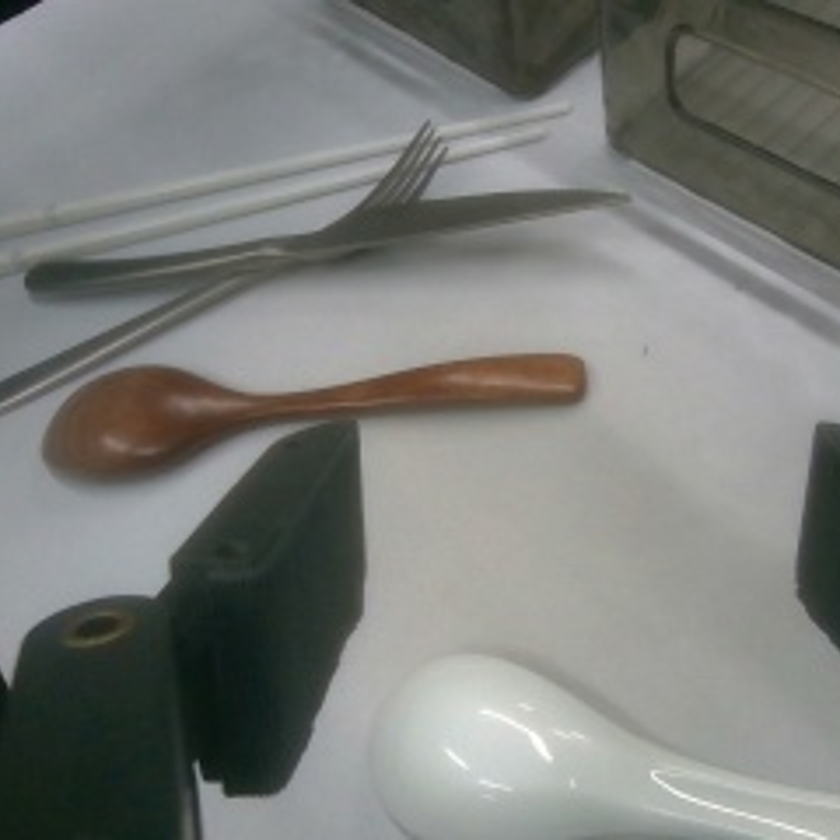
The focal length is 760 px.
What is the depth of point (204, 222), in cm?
29.8
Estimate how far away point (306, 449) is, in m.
0.094
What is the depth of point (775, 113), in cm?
27.0
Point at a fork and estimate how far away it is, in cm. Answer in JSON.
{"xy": [47, 376], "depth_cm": 27.0}
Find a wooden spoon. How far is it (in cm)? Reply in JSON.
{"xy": [145, 414], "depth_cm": 23.8}
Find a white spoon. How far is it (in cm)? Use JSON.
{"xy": [502, 761], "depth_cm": 17.5}
